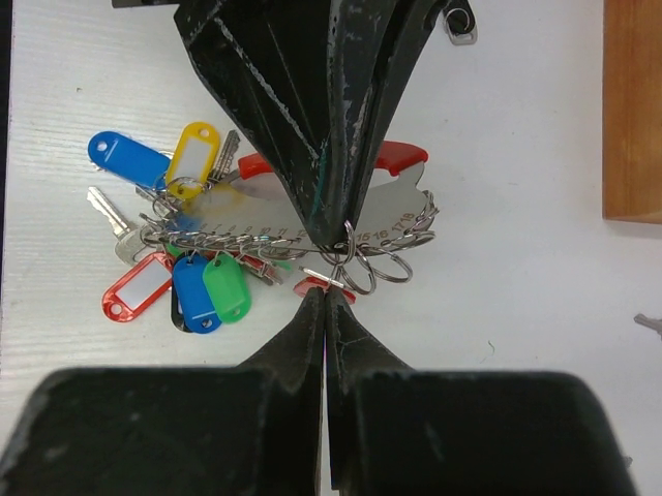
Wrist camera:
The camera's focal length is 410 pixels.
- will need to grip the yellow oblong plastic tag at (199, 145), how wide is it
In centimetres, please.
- Maybe 2.3 centimetres.
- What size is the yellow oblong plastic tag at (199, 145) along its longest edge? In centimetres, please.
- Best guess, 4.7 centimetres.
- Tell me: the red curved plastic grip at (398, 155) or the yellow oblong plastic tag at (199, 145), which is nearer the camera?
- The red curved plastic grip is closer.
